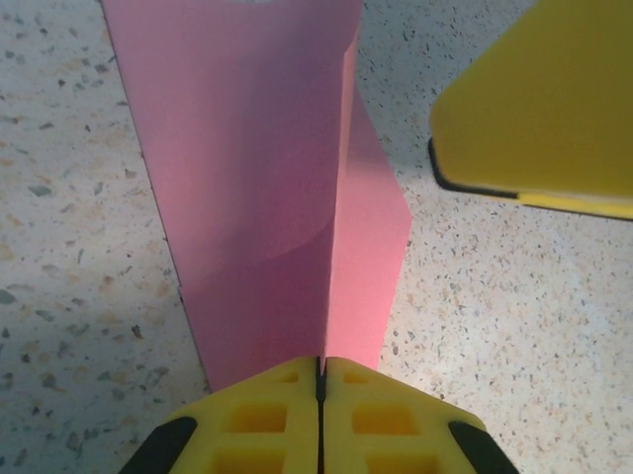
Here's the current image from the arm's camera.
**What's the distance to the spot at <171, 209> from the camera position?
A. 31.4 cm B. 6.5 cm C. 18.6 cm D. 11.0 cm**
D

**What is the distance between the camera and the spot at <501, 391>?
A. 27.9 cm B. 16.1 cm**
B

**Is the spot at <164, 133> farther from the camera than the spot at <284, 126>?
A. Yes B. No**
B

